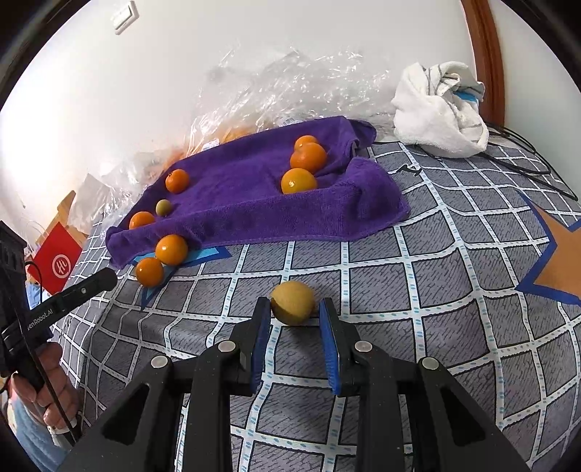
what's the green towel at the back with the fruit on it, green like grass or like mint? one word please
purple

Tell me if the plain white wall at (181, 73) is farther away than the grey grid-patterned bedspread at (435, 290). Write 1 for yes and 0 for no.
1

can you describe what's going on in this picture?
a black two-fingered gripper is reaching over a patterned bed cover, with a small round fruit between its fingertips. behind it there's some folded cloth with more round fruit on and around it, plus crumpled clear plastic by the wall. another black gripper and part of a person's hand show at the left edge.

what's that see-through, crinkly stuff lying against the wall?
it looks like crumpled clear plastic wrap or bags.

